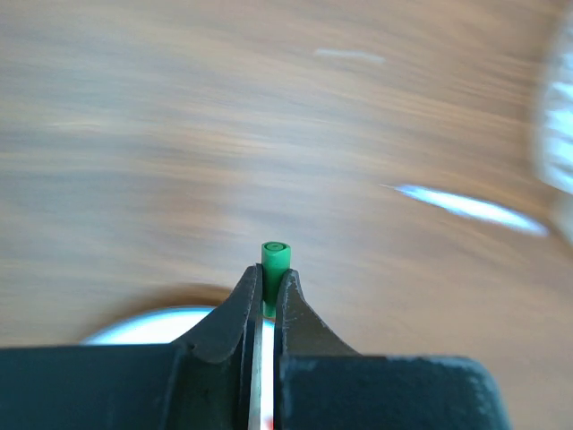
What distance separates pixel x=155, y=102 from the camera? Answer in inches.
~8.2 inches.
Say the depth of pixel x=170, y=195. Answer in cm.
~22.2 centimetres.
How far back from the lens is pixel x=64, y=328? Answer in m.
~0.219 metres.
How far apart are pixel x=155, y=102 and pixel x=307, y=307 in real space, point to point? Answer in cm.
~16.8 centimetres.
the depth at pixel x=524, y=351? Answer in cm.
~36.0 centimetres.
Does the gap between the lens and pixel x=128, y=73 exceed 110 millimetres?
Yes.
